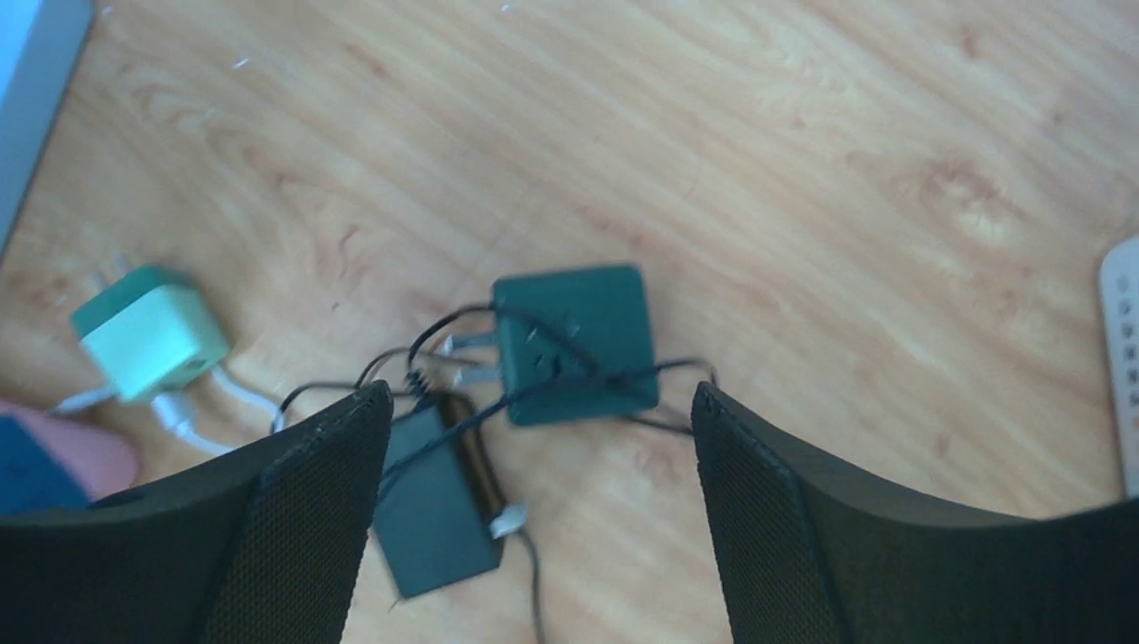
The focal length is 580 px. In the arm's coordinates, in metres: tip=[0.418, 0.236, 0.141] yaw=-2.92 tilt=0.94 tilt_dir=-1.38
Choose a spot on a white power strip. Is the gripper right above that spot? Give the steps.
White power strip: pixel (1120, 262)
Where the gripper would land: (540, 384)
Offset right in the image ≈ 0.263 m
Offset up in the image ≈ 0.052 m
Image right, in the arm's axes = (cos(yaw), sin(yaw)) = (cos(-2.92), sin(-2.92)) = (-0.976, -0.220)
Image up, in the arm's axes = (-sin(yaw), cos(yaw)) = (0.220, -0.976)
Move = offset right · image right + offset up · image up = 0.263 · (-0.976, -0.220) + 0.052 · (0.220, -0.976) = (-0.245, -0.109) m
New position = tip + move = (0.418, 0.236) + (-0.245, -0.109) = (0.173, 0.127) m
Distance to move = √((-0.245)² + (-0.109)²) = 0.268 m
Lined up (within 0.02 m)? 0.268 ≥ 0.02, so no
